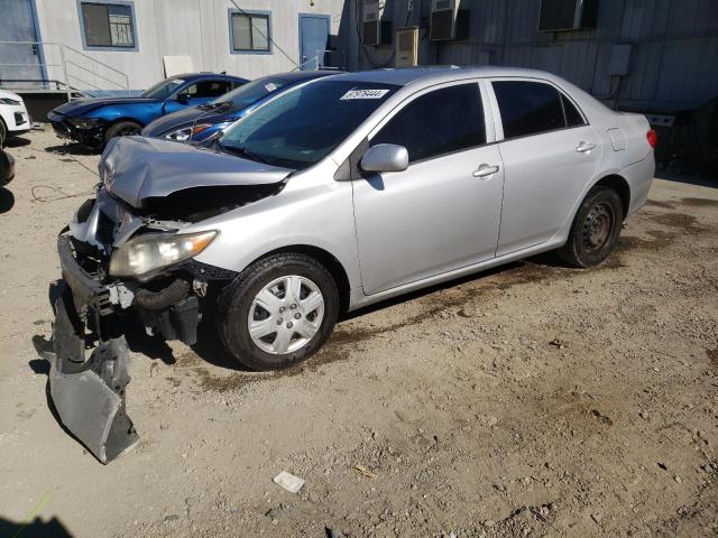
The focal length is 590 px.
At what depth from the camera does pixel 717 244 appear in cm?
599

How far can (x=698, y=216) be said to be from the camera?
23.6ft

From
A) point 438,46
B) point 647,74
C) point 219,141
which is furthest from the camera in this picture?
point 438,46

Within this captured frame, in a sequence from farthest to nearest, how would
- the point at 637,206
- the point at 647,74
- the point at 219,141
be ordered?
the point at 647,74
the point at 637,206
the point at 219,141

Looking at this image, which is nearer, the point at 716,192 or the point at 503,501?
the point at 503,501

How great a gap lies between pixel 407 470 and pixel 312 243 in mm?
1332

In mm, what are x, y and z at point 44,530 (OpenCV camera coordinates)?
(-1258, 1047, 2379)

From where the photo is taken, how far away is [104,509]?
2484 millimetres

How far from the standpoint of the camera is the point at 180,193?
3361mm

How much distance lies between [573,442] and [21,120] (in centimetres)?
1167

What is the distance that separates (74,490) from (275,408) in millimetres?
1012

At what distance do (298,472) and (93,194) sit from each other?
6128mm

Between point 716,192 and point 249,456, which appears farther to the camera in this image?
point 716,192

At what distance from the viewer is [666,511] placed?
2.47 metres

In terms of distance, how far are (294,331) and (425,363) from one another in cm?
83

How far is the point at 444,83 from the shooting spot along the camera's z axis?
4004 mm

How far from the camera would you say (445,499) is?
8.33 feet

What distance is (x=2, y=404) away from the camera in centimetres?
318

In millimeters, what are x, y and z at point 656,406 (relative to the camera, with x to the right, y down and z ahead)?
(1608, 742, 3211)

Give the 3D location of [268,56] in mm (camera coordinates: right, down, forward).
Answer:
(-2830, -6661, 18641)

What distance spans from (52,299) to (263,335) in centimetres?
207

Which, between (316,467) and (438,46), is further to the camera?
(438,46)

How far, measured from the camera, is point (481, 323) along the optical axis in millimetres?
4180
